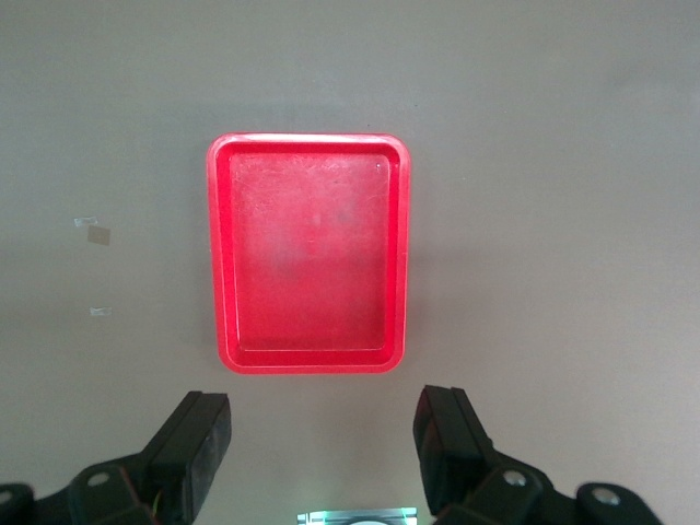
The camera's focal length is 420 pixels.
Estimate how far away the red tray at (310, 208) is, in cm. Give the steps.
Physical size ≈ 32.9 cm
Edges: (308, 135), (308, 372)
Apparent size = 372 - 135 = 237 px
Depth = focal length * physical size / apparent size = 420 * 32.9 / 237 = 58.3 cm
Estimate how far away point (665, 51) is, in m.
0.562
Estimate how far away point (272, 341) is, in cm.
62.9
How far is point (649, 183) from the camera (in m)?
0.598
